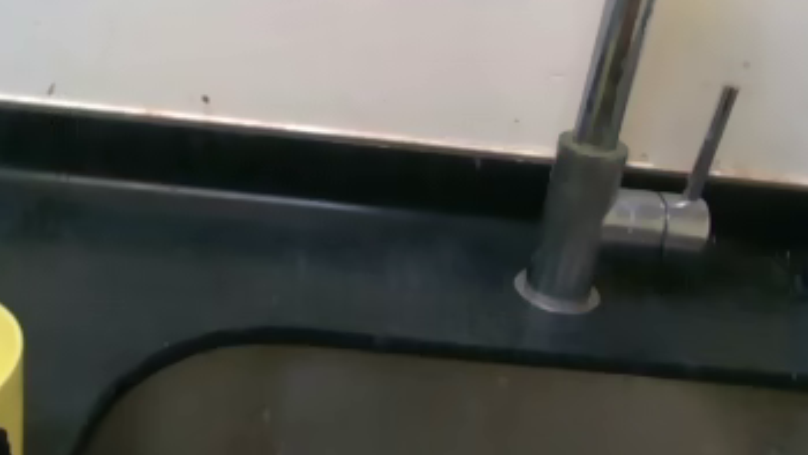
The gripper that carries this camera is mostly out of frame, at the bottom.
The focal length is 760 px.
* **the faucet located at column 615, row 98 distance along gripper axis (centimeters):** 30
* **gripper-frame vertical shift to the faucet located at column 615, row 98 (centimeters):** down 6
